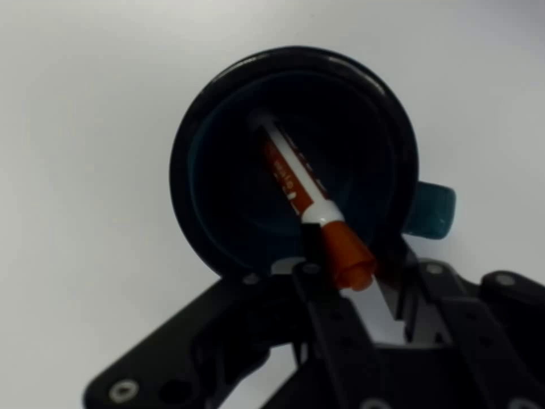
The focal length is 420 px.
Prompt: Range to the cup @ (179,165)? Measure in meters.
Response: 0.162 meters or so.

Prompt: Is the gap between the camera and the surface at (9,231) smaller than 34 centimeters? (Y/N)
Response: Y.

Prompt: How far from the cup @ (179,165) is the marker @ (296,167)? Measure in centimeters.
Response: It's about 5.4 centimeters.

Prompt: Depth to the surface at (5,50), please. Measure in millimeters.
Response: It's roughly 254 millimeters from the lens.

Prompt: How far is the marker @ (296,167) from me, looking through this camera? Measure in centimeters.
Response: Close to 18.9 centimeters.

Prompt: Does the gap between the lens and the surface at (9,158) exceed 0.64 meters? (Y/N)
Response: N.

